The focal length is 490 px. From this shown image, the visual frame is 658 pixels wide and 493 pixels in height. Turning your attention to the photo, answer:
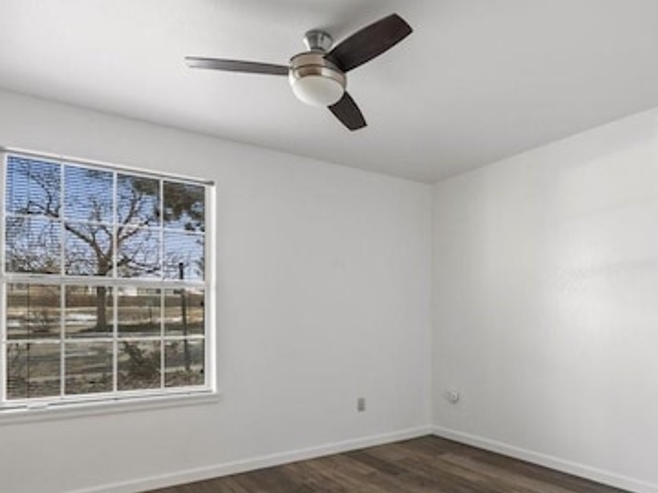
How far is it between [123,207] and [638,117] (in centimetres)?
361

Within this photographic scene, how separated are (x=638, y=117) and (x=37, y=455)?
445 cm

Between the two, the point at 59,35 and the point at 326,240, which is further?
the point at 326,240

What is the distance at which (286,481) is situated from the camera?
3.51m

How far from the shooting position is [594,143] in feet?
11.2

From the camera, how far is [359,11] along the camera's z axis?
234 centimetres

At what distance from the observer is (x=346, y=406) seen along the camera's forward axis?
430cm

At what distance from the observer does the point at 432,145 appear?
3.95 m

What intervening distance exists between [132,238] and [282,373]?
1501 millimetres

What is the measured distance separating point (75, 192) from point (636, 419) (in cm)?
404

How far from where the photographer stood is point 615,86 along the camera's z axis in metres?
2.81

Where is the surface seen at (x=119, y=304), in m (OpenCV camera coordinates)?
(-1.40, 0.42, 3.64)

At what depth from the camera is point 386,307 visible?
15.2 ft

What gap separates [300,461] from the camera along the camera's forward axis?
397cm

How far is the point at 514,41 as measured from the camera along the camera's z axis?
8.07ft

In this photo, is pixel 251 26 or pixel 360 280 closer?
pixel 251 26

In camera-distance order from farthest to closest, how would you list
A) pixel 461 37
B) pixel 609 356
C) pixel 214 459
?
pixel 214 459, pixel 609 356, pixel 461 37

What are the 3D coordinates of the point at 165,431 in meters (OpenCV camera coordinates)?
(-1.12, 1.33, 3.58)

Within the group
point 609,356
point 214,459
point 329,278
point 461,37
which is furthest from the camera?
point 329,278

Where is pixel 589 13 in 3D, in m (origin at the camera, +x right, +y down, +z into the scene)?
(1.21, -1.07, 2.19)

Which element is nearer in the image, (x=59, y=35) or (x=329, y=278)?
(x=59, y=35)

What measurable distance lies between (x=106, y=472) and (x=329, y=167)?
113 inches

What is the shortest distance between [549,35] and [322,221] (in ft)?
8.06
